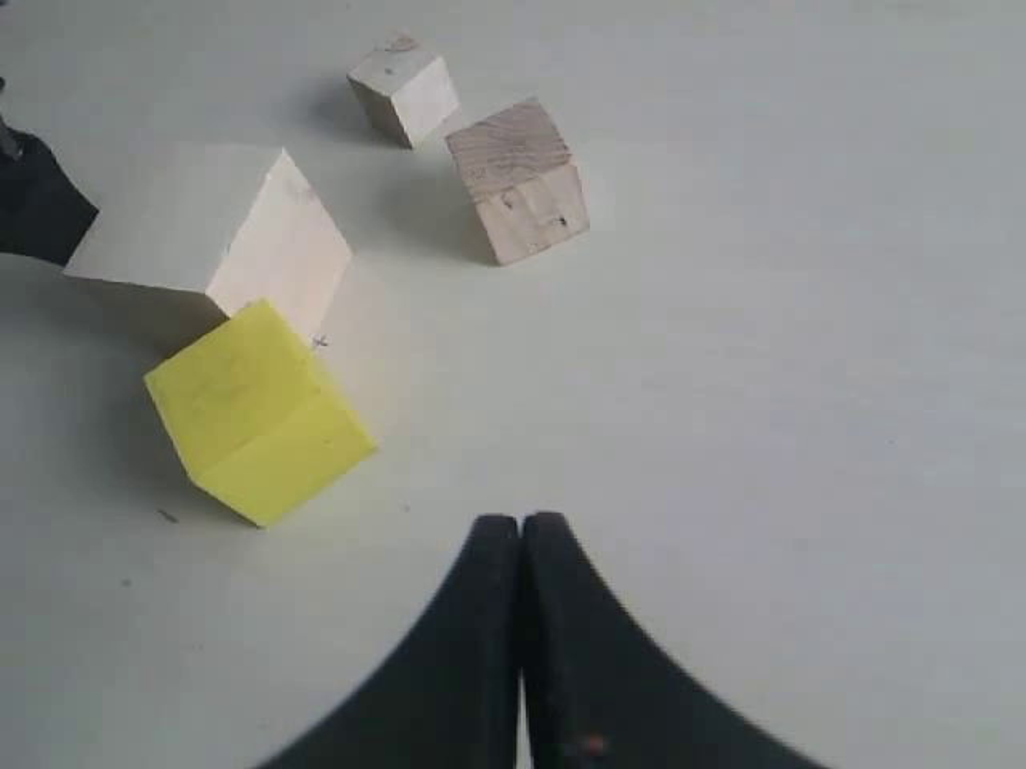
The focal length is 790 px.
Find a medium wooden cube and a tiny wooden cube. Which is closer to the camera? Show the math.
Medium wooden cube: at (517, 178), depth ≈ 35.2 cm
Tiny wooden cube: at (403, 90), depth ≈ 42.5 cm
Depths: 35.2 < 42.5
Closer: medium wooden cube
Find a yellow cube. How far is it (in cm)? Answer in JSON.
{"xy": [257, 414], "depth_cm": 30.6}
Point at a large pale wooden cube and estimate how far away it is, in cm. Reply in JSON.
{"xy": [217, 242], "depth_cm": 32.9}
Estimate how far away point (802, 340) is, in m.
0.337
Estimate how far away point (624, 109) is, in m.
0.431
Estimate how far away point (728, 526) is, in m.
0.305
